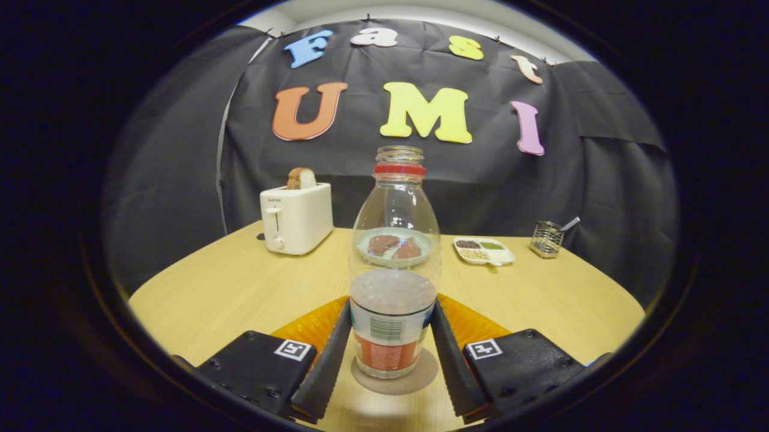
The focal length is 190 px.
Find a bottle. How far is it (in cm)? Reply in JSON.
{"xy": [393, 263], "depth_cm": 9.7}
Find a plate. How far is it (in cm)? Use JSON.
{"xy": [401, 233], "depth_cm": 9.8}
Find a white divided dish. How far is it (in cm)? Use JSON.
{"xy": [500, 255], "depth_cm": 42.5}
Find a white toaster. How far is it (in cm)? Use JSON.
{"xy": [297, 221], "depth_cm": 39.6}
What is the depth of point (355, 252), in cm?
10.6
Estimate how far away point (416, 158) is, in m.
0.11
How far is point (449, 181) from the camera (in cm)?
66.8
